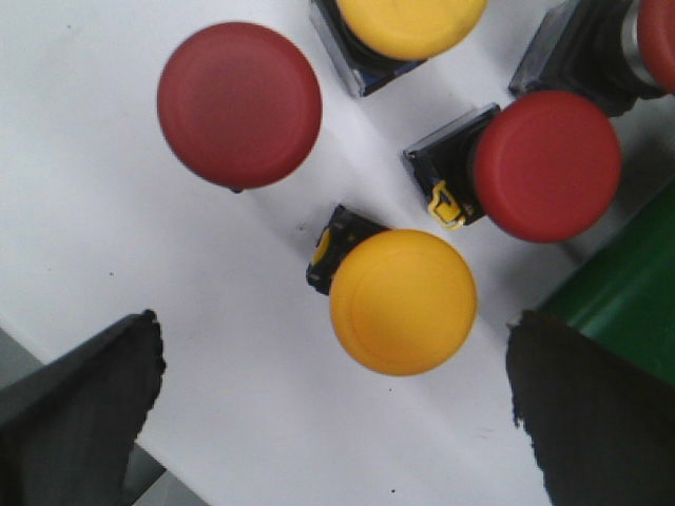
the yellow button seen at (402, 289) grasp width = 3.7 centimeters.
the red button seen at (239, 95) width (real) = 3.8 centimeters.
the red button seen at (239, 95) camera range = 11.9 centimeters.
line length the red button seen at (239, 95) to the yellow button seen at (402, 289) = 6.1 centimeters.
